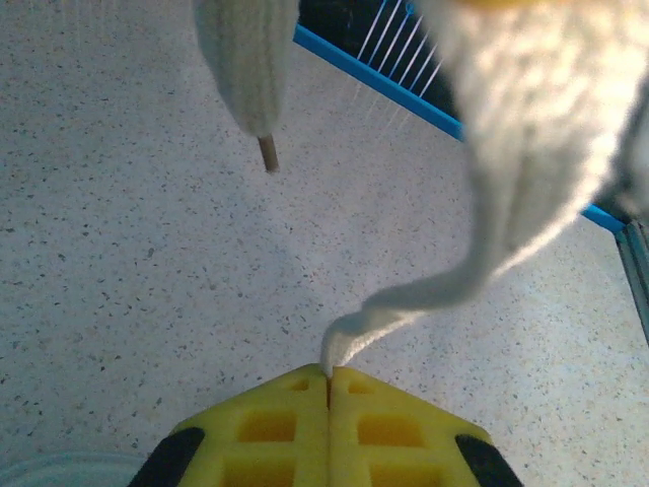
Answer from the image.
Now determine: point (397, 379) or point (406, 218), which is farther from the camera? Point (406, 218).
From where the camera is, is point (621, 310) the more distant one compared to point (351, 32)? No.
Need to know the nearer one: point (153, 198) or point (376, 140). Point (153, 198).
Can you estimate how far point (351, 32) is from point (397, 379)? 51.9 cm.
Tell me the distance from the camera to point (107, 395). 18.7 cm.
Length of the straight line joining point (621, 310) and point (153, 198)? 46.7 cm.
How distant is point (107, 395) from point (406, 218)? 27.4 cm.
